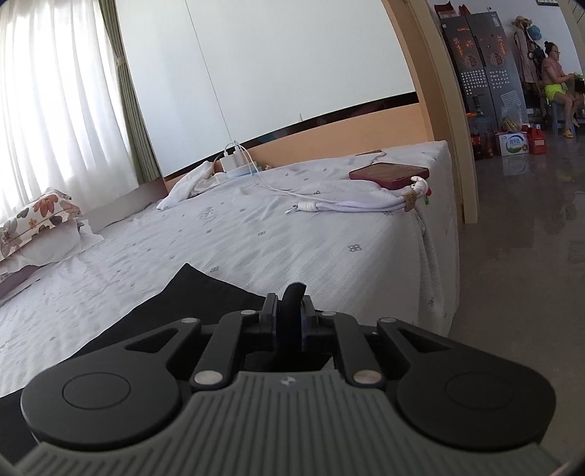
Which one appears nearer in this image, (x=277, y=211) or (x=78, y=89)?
(x=277, y=211)

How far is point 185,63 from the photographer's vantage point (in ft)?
3.433

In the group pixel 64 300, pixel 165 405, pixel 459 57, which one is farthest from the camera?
pixel 459 57

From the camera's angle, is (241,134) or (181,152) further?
(181,152)

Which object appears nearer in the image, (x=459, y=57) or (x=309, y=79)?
(x=309, y=79)

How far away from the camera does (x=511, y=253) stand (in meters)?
0.808

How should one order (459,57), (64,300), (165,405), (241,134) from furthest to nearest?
(459,57), (241,134), (64,300), (165,405)

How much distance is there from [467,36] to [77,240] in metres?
4.085

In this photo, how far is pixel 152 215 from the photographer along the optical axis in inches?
40.63

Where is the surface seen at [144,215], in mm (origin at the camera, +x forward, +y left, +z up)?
(1142, 668, 77)

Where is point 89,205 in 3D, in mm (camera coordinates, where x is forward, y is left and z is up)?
(1395, 1276, 166)

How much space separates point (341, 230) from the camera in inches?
11.32

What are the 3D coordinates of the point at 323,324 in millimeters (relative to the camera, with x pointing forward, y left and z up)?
(92, -12, -33)

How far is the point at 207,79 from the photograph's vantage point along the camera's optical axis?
3.316 ft

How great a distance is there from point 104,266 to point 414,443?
69.5 cm

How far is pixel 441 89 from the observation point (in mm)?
895

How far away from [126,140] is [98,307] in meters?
1.663

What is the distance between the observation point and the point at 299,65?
0.759 m

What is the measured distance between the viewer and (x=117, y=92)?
1.465 m

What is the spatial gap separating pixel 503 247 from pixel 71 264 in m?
1.695

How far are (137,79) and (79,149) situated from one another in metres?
0.587

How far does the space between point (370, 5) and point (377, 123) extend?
360mm

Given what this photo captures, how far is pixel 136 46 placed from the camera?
47.61 inches
